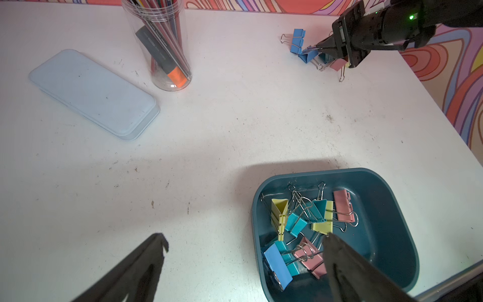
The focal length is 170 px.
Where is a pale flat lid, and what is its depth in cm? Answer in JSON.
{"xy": [94, 94], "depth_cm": 29.1}
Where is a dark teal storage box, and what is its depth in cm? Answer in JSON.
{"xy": [386, 235], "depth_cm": 28.8}
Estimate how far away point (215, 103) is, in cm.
36.5
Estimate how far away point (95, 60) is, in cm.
35.1
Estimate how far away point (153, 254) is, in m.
0.087
